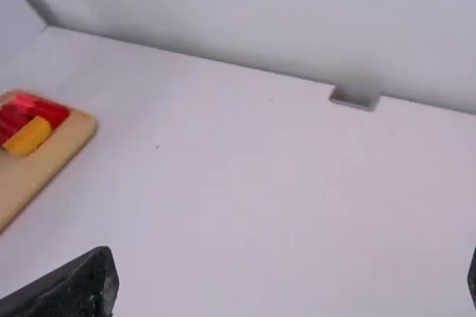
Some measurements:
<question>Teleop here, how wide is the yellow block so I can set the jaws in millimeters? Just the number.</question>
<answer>35</answer>
